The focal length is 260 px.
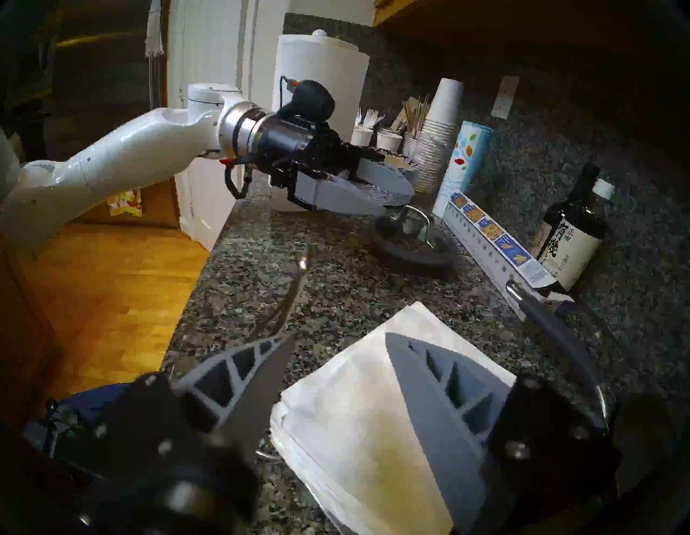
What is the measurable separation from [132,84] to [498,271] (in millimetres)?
2093

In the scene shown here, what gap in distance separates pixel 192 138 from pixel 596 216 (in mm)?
561

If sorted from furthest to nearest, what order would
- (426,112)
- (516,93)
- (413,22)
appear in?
(426,112) > (413,22) > (516,93)

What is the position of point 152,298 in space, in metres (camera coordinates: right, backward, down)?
(-1.076, -1.398, 0.187)

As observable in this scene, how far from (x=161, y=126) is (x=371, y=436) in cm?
39.5

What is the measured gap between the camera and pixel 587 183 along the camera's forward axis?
0.359 m

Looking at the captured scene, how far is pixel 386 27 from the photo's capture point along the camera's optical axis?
2.550 ft

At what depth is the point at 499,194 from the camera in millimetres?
632

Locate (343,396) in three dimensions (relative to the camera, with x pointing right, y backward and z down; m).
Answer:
(0.002, -0.177, 0.091)

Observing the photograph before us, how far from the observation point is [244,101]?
310 millimetres

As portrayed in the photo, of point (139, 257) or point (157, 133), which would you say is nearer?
point (157, 133)

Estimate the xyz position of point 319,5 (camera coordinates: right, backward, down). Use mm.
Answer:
(-73, -753, -898)

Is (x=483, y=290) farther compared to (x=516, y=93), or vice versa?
(x=516, y=93)

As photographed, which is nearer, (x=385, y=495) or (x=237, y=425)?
(x=237, y=425)

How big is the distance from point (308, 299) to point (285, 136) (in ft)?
0.611

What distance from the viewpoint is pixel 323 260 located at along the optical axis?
1.273 feet

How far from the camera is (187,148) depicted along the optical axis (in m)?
0.317

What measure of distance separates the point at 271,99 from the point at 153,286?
125.2cm

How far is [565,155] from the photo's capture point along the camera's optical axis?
442mm

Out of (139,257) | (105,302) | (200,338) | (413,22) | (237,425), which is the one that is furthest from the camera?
(139,257)

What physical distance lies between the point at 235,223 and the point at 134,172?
167 mm

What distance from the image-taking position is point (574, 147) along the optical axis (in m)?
0.417

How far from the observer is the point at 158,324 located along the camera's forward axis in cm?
126.5
